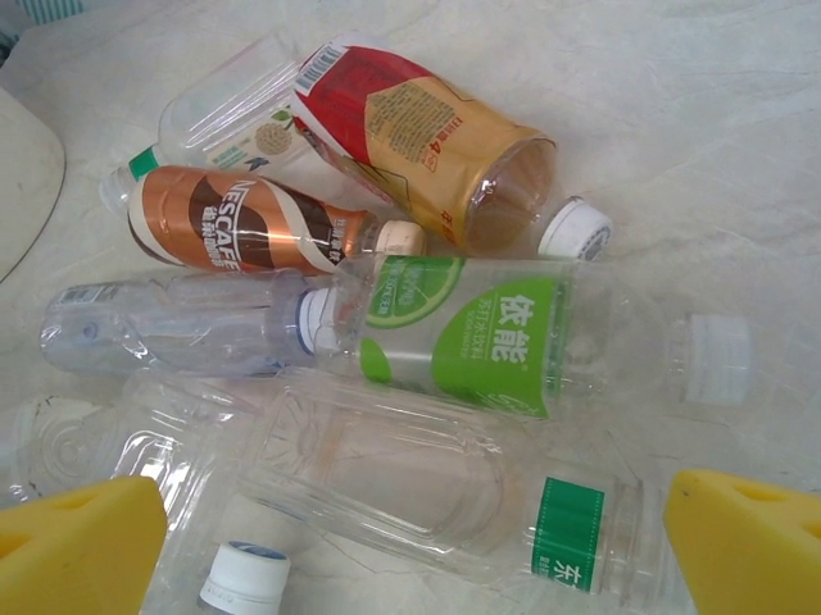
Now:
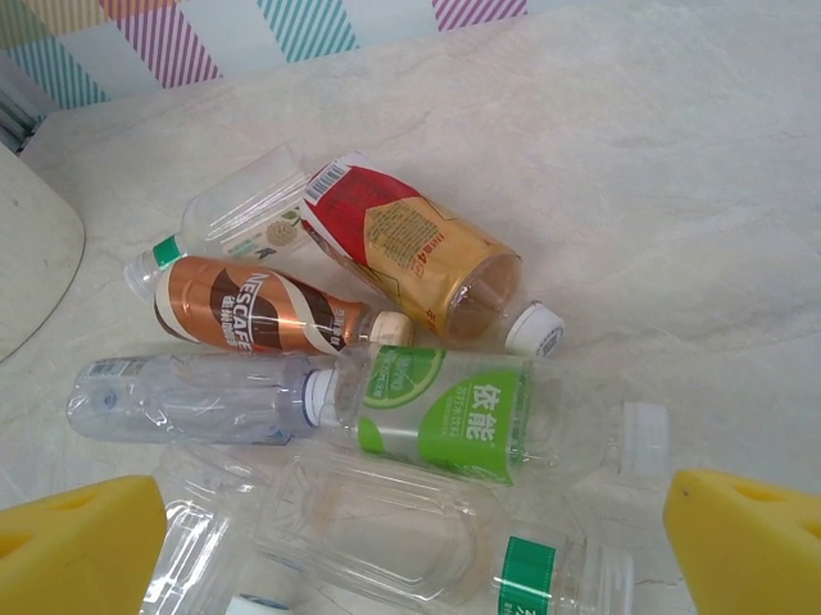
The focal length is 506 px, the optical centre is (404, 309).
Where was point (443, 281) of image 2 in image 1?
[461, 174]
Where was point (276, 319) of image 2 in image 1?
[266, 234]
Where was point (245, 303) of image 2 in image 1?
[229, 214]
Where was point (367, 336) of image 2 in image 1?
[372, 249]
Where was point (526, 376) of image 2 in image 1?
[566, 283]
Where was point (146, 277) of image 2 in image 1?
[124, 195]
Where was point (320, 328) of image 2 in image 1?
[317, 243]
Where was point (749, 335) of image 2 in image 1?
out of view
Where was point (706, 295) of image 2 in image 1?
[789, 188]
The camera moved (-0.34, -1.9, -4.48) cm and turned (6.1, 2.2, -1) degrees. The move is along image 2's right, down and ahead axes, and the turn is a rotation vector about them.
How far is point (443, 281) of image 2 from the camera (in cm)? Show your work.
Same point in image 1: (461, 174)
Lens distortion: small
With the camera's turn undone = (461, 174) rotated by (-6.1, -2.2, 1) degrees = (442, 232)
Parallax in y = 232 - 281 = -49 px
Pixels from centre = 232 - 309 = -77 px
Depth = (focal length · move down - pixels from centre · move ahead) / parallax = (506 · (-1.9) - (-77) · (-4.48)) / (-49) = (-961.4 - 344.96) / (-49) = -1306.36 / (-49) = 26.7 cm
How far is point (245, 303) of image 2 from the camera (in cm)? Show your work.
Same point in image 1: (229, 214)
Lens distortion: small
With the camera's turn undone = (229, 214) rotated by (-6.1, -2.2, 1) degrees = (211, 265)
Parallax in y = 265 - 303 = -38 px
Pixels from centre = 265 - 309 = -44 px
Depth = (focal length · move down - pixels from centre · move ahead) / parallax = (506 · (-1.9) - (-44) · (-4.48)) / (-38) = (-961.4 - 197.12) / (-38) = -1158.52 / (-38) = 30.5 cm
